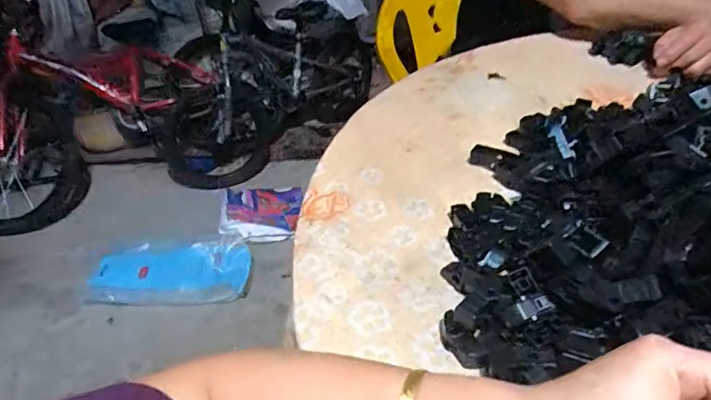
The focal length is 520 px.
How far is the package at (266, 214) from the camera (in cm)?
169.6
